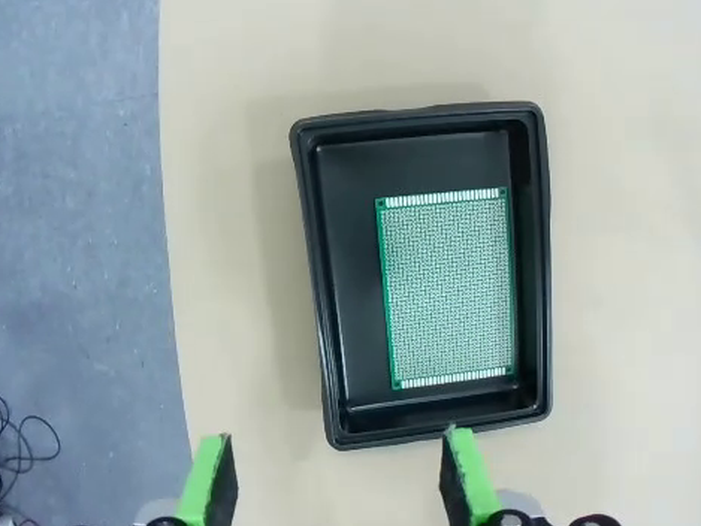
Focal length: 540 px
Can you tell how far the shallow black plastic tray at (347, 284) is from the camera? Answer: ~317 mm
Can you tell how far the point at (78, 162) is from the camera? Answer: ~1126 mm
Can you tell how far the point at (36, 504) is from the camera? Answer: ~1295 mm
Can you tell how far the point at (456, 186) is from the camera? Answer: ~309 mm
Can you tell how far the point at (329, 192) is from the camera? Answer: ~305 mm
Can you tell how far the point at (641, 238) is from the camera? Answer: ~325 mm
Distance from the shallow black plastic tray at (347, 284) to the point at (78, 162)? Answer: ~1053 mm
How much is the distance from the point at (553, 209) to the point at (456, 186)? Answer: ~66 mm
